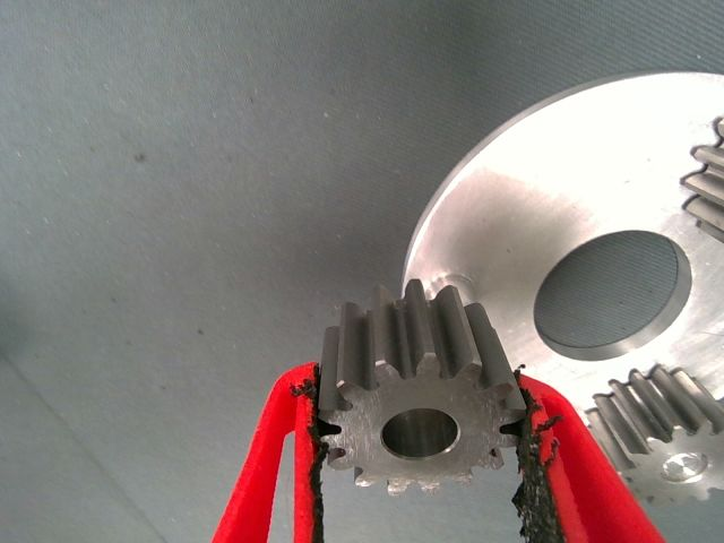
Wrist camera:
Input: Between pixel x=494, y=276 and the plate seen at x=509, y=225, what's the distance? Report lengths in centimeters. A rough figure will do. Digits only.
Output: 2
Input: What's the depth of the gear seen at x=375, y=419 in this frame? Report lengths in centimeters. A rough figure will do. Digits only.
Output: 8
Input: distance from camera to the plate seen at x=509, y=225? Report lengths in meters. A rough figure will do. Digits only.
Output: 0.13
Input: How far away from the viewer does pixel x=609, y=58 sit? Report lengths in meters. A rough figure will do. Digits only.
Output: 0.12
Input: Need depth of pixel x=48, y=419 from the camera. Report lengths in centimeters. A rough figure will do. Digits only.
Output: 18
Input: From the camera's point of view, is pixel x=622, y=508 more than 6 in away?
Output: No
